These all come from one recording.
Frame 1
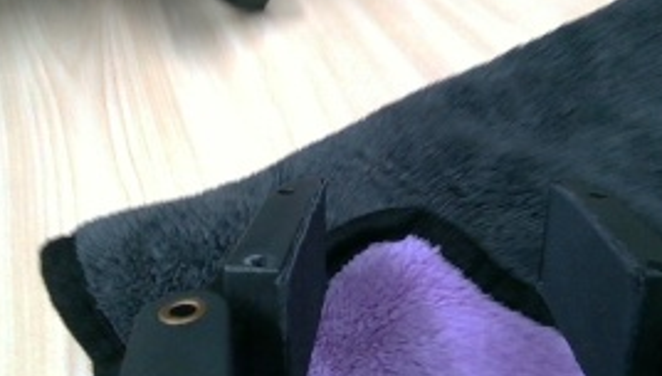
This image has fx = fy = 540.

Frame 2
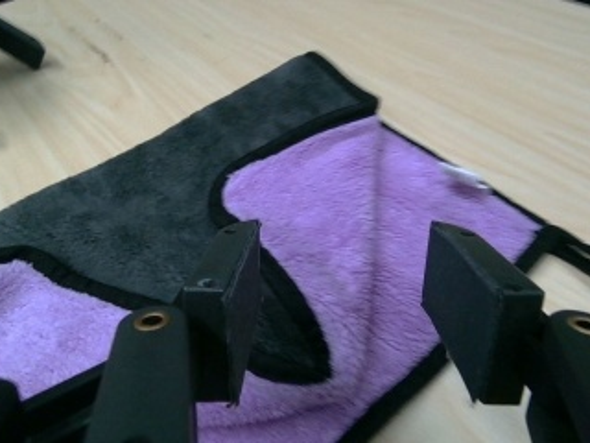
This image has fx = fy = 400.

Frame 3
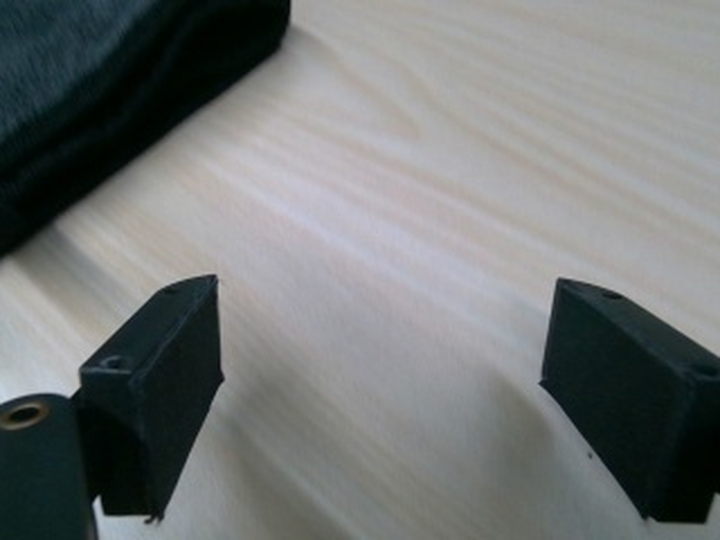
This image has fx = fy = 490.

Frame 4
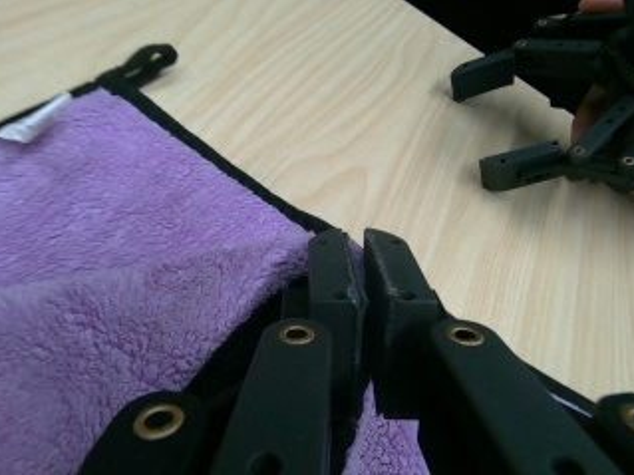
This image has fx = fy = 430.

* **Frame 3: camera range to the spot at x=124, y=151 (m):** 0.143
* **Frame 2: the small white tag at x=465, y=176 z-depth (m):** 0.205
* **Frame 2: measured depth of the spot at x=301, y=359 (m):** 0.149
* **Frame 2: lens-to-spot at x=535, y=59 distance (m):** 0.290
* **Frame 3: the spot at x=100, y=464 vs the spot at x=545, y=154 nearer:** spot at x=100, y=464
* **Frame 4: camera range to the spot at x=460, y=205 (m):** 0.235
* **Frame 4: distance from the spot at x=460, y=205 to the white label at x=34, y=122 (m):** 0.200
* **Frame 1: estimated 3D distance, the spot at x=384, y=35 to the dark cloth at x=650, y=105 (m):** 0.100
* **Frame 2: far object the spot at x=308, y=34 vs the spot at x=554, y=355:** spot at x=308, y=34
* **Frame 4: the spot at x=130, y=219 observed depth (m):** 0.156
